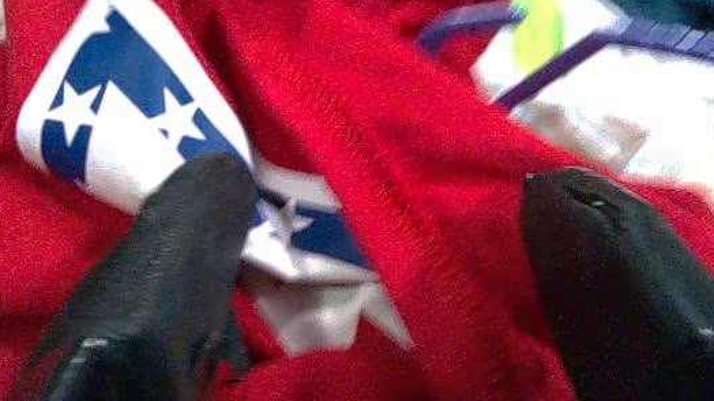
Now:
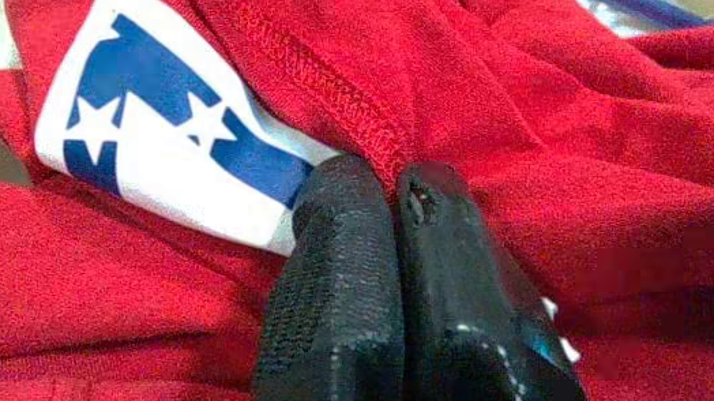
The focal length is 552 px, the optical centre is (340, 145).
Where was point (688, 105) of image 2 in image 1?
hidden
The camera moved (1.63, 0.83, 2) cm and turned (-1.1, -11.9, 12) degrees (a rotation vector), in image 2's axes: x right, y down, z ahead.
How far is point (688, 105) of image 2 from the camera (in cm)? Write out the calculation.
Match in image 1: hidden, so can't triangulate
Depth by eye ≈ 11.2 cm
